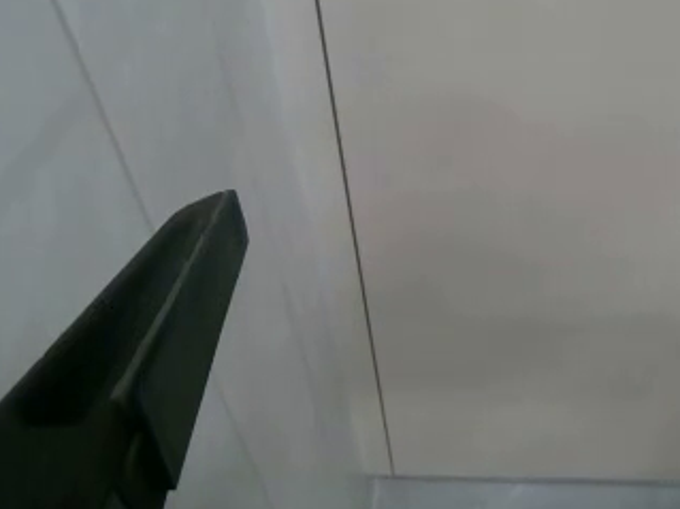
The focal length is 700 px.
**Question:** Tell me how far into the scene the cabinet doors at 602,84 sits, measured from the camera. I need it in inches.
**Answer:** It's 15.8 inches away.

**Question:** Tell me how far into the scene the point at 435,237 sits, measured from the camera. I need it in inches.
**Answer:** It's 20.2 inches away.

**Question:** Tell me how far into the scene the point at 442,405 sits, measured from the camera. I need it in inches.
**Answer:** It's 26.4 inches away.

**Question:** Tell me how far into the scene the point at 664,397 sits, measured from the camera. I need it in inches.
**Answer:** It's 24.1 inches away.

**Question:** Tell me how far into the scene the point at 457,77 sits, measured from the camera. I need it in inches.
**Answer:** It's 16.4 inches away.

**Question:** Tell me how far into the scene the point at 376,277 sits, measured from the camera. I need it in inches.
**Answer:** It's 21.9 inches away.

